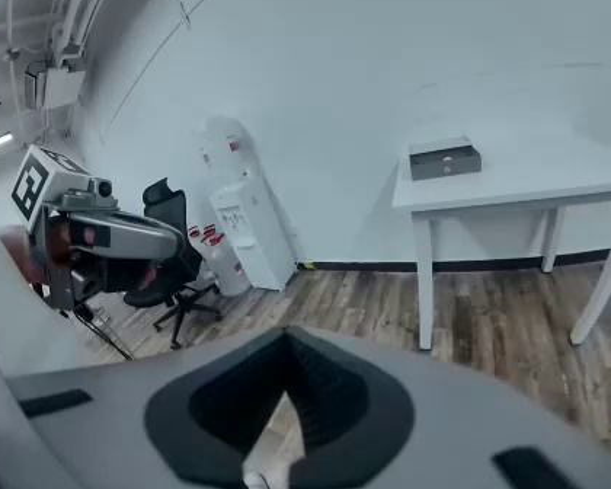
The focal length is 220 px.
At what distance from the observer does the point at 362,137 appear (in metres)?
1.02

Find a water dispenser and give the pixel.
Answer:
(234, 208)

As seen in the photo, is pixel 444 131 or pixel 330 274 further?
pixel 330 274

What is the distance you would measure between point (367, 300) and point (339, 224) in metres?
0.49

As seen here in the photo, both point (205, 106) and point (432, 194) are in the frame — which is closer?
point (432, 194)

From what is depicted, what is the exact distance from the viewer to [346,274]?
146.0 centimetres

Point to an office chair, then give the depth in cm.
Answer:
(169, 272), 138.9 cm

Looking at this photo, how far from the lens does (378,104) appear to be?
88.4 cm

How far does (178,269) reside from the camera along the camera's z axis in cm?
140.7

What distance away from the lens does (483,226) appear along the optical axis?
947 millimetres

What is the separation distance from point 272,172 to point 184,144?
91.3 cm

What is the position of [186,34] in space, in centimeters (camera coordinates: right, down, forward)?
(-81.2, -145.9, 99.4)

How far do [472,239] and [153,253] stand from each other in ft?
4.32

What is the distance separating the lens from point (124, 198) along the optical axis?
274.1cm

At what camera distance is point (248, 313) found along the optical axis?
1.47 metres

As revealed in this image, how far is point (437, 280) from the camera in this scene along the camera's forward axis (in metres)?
1.14

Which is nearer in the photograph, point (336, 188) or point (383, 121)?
point (383, 121)

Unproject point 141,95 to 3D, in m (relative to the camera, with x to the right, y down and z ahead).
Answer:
(-1.572, -1.415, 1.491)

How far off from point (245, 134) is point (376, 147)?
0.83 m
